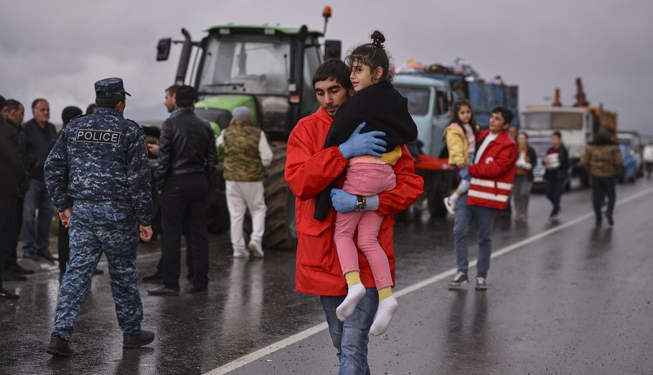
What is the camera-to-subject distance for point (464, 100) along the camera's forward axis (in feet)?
35.6

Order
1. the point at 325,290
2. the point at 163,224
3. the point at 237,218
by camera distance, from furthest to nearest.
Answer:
the point at 237,218 → the point at 163,224 → the point at 325,290

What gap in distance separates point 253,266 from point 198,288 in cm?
201

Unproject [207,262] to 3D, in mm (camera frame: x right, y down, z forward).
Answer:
(-1202, 751, 9695)

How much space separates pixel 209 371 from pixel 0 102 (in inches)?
167

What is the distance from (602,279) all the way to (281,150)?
180 inches

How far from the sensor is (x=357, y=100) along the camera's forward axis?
4801 millimetres

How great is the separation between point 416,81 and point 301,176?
1588 cm

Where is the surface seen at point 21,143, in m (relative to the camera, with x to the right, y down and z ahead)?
(-3.31, -0.47, 10.45)

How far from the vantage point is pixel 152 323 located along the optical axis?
798 centimetres

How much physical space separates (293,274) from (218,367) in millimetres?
4372

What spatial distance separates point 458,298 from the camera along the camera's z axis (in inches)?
379

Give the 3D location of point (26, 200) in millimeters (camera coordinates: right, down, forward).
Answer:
(-3648, 157, 11703)

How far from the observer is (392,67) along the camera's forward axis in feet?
16.5

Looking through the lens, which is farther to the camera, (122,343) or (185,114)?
(185,114)

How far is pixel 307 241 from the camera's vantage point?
4855mm

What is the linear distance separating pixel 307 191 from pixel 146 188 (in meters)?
2.34

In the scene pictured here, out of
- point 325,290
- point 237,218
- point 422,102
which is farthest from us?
point 422,102

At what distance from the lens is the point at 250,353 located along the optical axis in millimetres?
6949

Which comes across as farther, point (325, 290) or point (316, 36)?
point (316, 36)

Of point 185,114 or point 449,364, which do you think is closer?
point 449,364

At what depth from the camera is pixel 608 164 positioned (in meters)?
18.8

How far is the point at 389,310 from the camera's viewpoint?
480 centimetres
